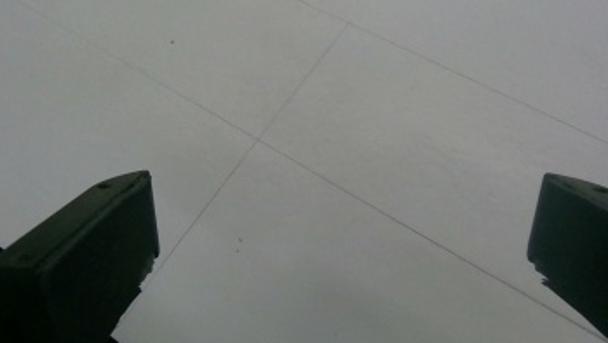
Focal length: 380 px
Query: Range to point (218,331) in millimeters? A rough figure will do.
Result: around 161 mm
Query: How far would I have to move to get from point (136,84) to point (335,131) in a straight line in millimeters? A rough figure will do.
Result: around 114 mm
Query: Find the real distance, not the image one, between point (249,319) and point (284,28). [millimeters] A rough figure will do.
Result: around 161 mm
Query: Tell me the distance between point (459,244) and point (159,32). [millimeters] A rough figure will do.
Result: around 203 mm
